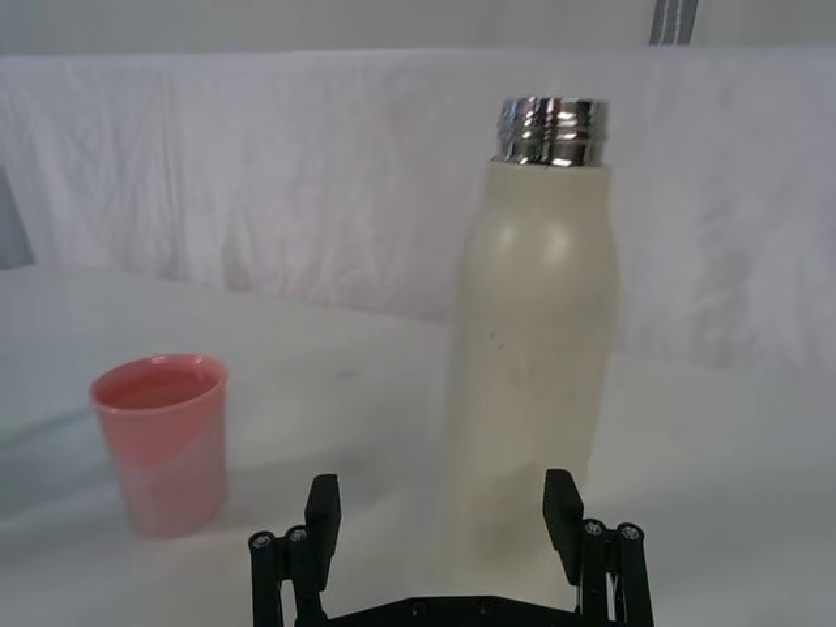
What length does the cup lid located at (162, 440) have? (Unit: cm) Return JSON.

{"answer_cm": 10.0}

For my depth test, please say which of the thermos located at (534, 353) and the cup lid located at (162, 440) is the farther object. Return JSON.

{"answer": "cup lid"}

